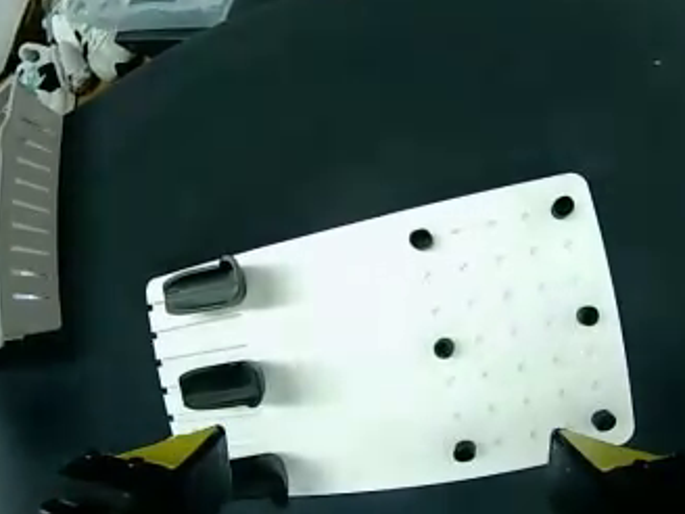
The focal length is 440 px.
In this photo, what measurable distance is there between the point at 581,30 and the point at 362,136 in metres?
0.165

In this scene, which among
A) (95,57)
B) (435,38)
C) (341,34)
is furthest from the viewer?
(95,57)

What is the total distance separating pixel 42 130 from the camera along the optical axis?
1.139ft

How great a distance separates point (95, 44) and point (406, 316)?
762mm

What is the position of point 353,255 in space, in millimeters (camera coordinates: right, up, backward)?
(7, 1, -254)

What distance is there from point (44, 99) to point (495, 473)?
93.1 cm

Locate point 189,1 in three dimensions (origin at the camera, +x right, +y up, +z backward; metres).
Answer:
(-0.183, 0.293, -0.425)

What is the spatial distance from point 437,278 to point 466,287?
0.055 ft

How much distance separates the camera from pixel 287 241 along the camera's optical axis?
268 millimetres

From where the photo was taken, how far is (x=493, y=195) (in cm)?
23.3

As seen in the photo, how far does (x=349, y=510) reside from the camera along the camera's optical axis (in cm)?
24.7

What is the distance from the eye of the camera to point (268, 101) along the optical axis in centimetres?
29.4

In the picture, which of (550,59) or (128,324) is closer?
(550,59)

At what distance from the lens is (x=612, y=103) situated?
0.728 feet

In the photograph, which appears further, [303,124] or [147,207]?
[147,207]

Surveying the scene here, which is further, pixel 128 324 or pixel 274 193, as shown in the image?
pixel 128 324

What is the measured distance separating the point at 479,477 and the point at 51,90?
0.921 meters

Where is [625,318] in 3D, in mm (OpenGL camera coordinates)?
(158, -34, -209)

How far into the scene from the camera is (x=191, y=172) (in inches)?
12.12

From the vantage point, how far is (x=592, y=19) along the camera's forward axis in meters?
0.230

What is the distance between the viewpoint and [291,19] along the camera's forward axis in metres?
0.297

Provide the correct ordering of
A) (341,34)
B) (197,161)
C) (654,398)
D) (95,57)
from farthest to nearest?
(95,57)
(197,161)
(341,34)
(654,398)

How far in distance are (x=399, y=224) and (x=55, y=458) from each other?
40.3 centimetres
